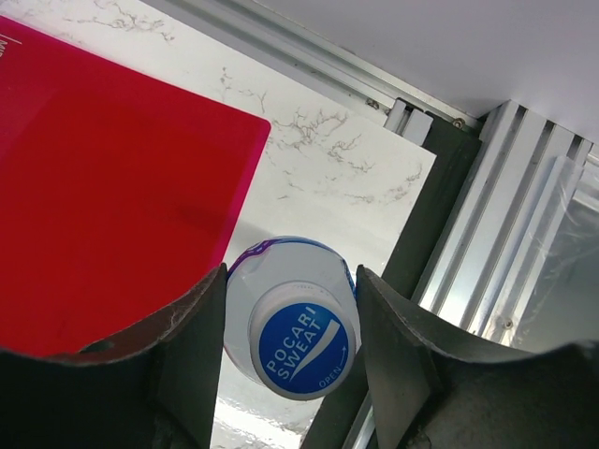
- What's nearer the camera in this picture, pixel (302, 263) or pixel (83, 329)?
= pixel (302, 263)
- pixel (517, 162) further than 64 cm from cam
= No.
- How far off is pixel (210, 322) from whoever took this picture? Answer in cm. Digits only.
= 11.2
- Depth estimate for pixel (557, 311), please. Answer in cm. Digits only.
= 32.2
